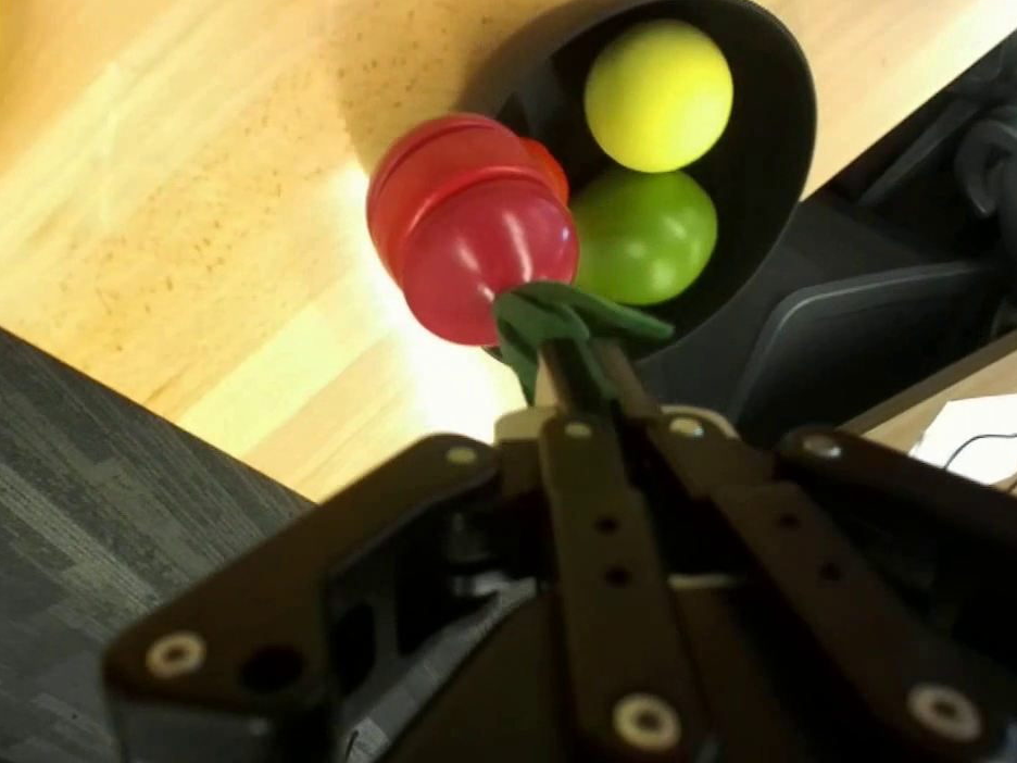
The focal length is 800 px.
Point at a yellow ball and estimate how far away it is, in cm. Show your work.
Pixel: (657, 92)
Opposite edges: (616, 37), (700, 154)
Apparent size = √((700 - 616)² + (154 - 37)²) = 144 px
Actual size ≈ 5.8 cm
Depth = focal length · actual size / apparent size = 800 · 5.8 / 144 = 32.2 cm
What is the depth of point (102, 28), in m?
0.271
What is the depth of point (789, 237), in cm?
138.9
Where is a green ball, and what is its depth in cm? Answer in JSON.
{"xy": [643, 212], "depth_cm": 34.6}
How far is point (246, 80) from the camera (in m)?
0.300
